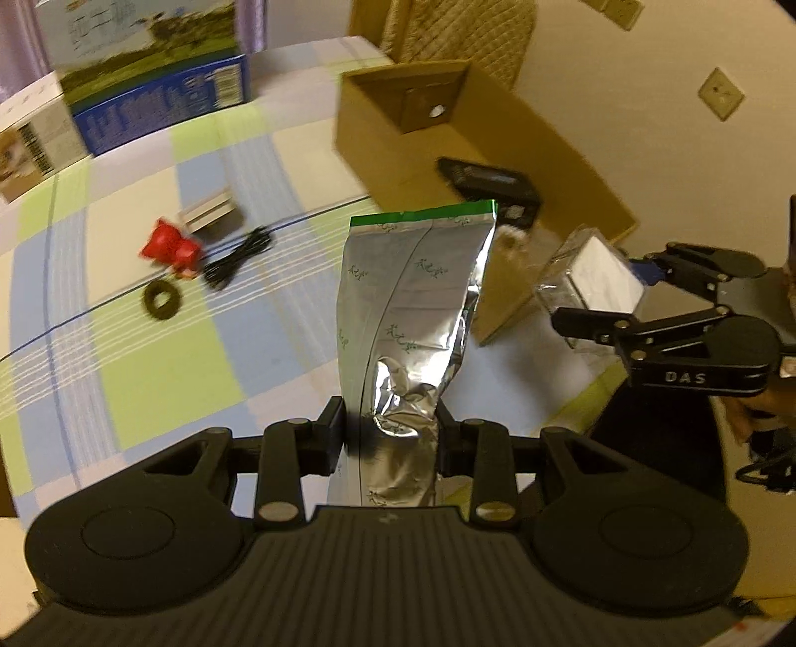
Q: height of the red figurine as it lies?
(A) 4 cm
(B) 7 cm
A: (A) 4 cm
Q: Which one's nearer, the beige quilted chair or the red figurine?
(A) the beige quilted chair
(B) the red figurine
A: (B) the red figurine
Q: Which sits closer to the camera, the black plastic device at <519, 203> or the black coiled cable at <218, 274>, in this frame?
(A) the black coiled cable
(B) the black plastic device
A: (A) the black coiled cable
